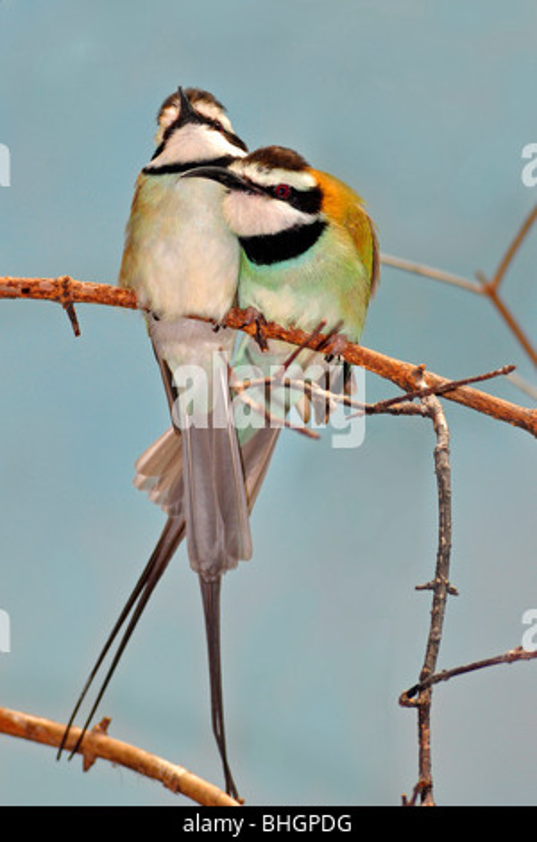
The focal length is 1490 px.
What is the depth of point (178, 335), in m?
0.818
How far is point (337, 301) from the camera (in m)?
0.787
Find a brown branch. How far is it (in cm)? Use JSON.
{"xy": [439, 599], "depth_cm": 63.0}
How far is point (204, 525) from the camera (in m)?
0.744
